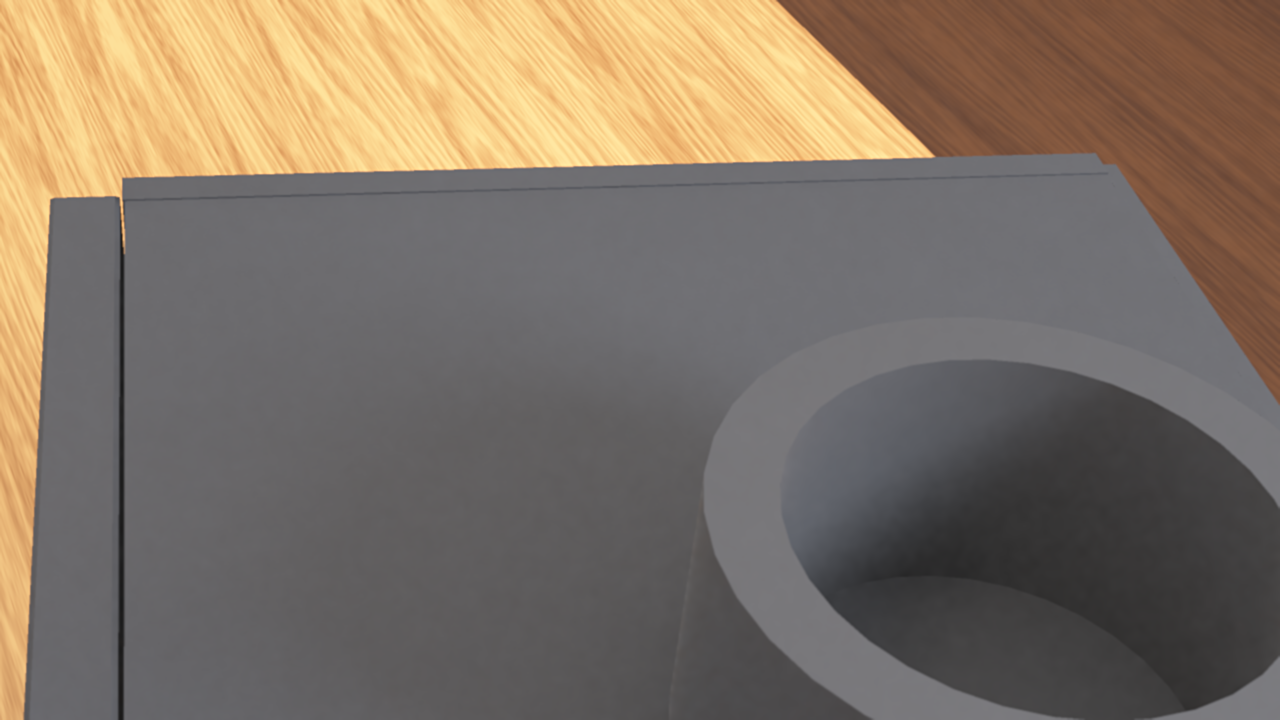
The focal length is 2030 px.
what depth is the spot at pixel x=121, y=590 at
0.344 metres
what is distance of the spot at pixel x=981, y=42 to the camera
2.584 metres
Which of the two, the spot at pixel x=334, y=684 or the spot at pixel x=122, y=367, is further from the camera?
the spot at pixel x=122, y=367
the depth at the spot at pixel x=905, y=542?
0.347 metres
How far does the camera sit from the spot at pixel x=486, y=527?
0.352 metres
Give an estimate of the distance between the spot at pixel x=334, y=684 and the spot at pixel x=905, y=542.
0.099 metres
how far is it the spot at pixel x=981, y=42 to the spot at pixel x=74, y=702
2.375 metres
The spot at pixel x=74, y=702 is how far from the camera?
0.312 metres
